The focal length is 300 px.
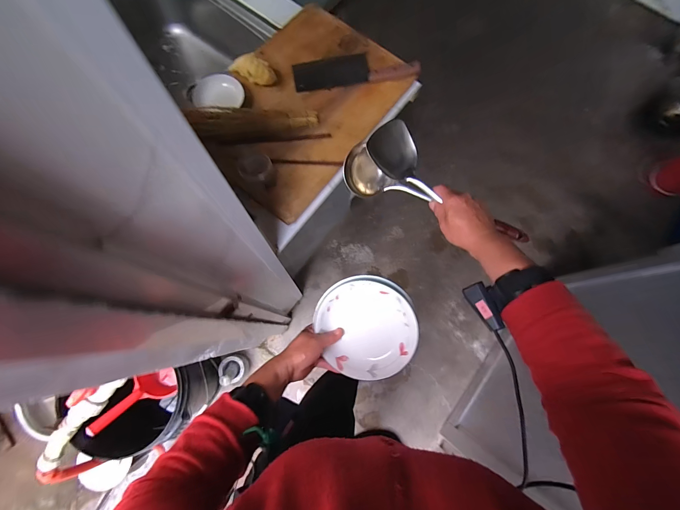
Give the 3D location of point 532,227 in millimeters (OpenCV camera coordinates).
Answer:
(1014, -146, 1598)

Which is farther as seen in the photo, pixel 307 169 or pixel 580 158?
pixel 580 158

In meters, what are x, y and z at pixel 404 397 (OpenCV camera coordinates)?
(0.288, 0.631, 1.351)

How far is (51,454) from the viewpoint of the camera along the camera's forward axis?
71.1cm

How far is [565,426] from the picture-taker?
12.35 inches

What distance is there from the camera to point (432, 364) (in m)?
1.40

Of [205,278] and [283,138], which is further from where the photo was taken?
[283,138]

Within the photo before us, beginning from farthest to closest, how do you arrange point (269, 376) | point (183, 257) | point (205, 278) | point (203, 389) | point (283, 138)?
point (203, 389)
point (283, 138)
point (269, 376)
point (205, 278)
point (183, 257)

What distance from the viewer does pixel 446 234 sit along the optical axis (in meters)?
0.50

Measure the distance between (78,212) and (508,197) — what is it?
1.79 m

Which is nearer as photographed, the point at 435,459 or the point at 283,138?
the point at 435,459

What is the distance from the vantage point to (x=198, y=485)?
34.5cm

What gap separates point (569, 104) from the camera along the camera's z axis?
6.068 ft

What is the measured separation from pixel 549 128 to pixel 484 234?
201.2 centimetres

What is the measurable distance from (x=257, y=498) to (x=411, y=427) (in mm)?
1263

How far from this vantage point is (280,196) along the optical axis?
2.113 feet

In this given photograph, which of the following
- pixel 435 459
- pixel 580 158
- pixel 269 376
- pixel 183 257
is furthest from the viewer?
pixel 580 158

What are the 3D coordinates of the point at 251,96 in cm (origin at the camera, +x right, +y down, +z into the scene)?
(-20.8, -37.3, 71.7)

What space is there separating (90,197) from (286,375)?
387mm

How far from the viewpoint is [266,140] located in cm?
67.1

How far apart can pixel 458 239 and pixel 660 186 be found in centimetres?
194.9

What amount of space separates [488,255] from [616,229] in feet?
5.44

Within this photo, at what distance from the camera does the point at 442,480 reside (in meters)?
0.27
